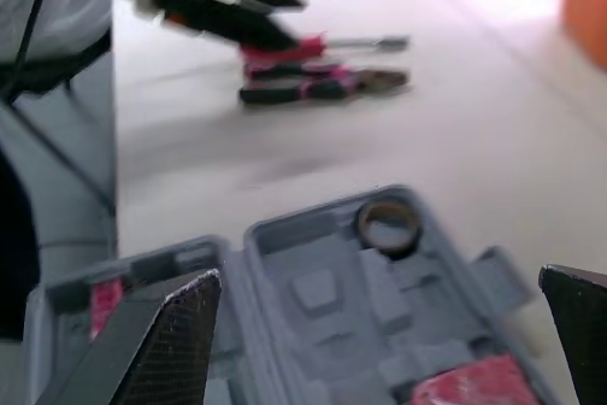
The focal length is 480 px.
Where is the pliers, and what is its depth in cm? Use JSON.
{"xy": [324, 81], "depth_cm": 41.8}
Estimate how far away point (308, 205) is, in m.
0.34
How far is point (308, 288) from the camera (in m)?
0.29
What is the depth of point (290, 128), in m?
0.40
